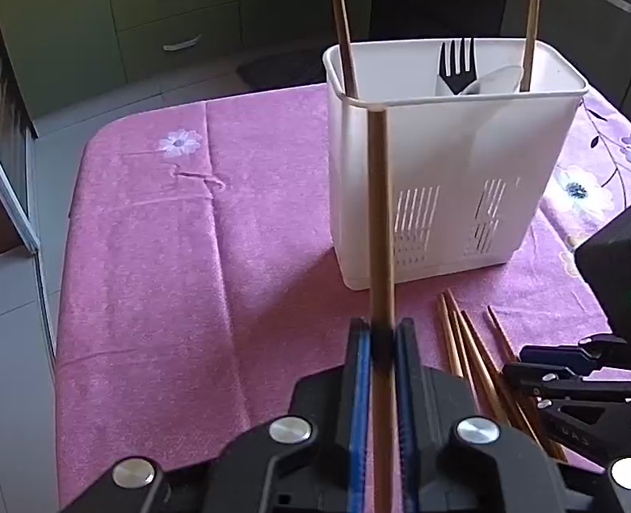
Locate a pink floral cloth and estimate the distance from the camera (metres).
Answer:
(191,264), 0.366 metres

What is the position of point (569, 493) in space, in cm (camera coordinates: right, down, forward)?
(4.0, 4.1, 6.8)

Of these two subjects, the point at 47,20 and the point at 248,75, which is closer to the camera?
the point at 47,20

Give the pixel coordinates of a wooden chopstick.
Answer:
[380, 208]

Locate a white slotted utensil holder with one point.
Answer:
(458,167)

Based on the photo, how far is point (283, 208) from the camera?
401 mm

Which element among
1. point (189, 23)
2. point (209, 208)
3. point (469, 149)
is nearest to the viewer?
point (469, 149)

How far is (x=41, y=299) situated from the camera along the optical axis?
1.208m

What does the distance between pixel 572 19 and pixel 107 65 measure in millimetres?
1520

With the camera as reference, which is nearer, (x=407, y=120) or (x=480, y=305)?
(x=407, y=120)

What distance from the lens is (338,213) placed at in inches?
11.59

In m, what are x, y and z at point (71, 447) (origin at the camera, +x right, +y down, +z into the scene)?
(-0.157, 0.122, 0.272)

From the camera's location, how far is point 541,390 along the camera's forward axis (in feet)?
0.814

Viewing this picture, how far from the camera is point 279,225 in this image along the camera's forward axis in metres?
0.387

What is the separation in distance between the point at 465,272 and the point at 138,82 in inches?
67.34

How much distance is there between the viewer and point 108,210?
404 millimetres

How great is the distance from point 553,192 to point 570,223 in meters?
0.038

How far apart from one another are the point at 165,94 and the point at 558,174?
1.675 m

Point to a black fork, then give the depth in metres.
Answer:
(456, 61), 0.274 metres

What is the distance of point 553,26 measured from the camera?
3.145 feet

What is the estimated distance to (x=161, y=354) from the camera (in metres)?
0.317
